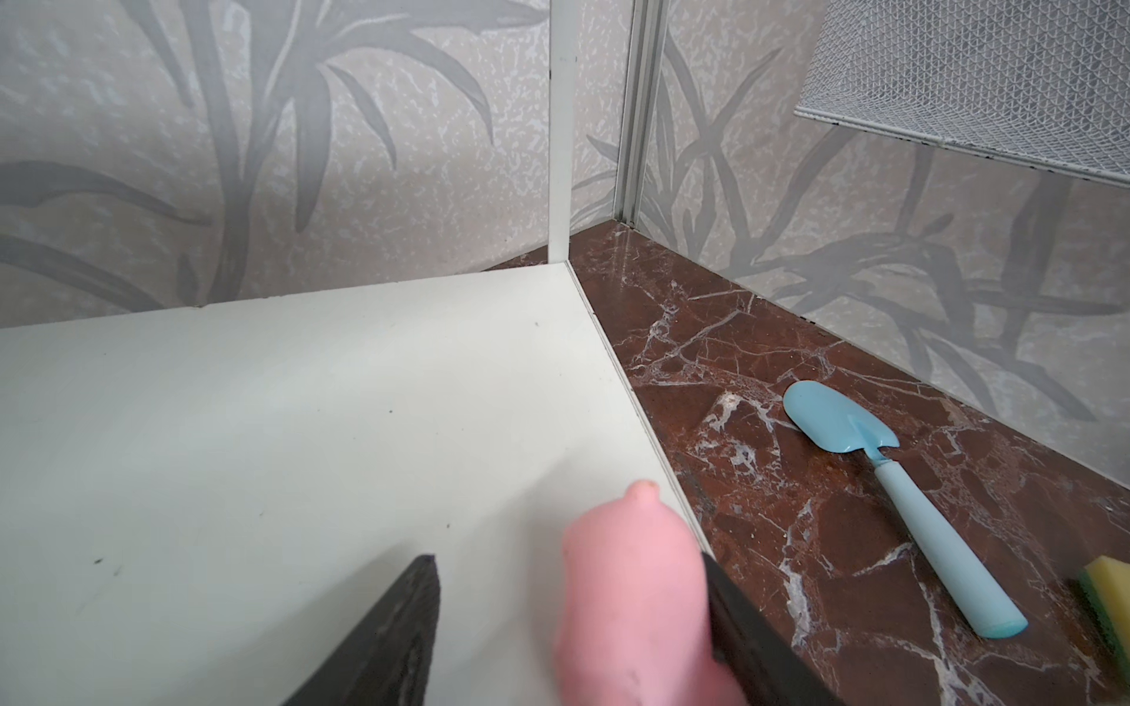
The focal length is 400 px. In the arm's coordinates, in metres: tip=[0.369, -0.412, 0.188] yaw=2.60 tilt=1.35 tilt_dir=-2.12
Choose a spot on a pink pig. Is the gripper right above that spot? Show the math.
Pink pig: at (630, 605)
Spot straight below the gripper: (558, 603)
Offset right in the image: about 0.013 m
Offset up in the image: about -0.011 m
Image right, in the arm's axes = (cos(yaw), sin(yaw)) = (cos(2.60), sin(2.60)) = (-0.857, 0.516)
Image up, in the arm's axes = (-sin(yaw), cos(yaw)) = (-0.516, -0.857)
Move = offset right * image right + offset up * image up = 0.013 * (-0.857, 0.516) + (-0.011) * (-0.516, -0.857) = (-0.005, 0.016) m
New position = tip + move = (0.369, -0.412) + (-0.005, 0.016) = (0.364, -0.396) m
Length of the move = sqrt((-0.005)^2 + 0.016^2) = 0.017 m
Lined up (within 0.02 m)? 0.017 < 0.02, so yes
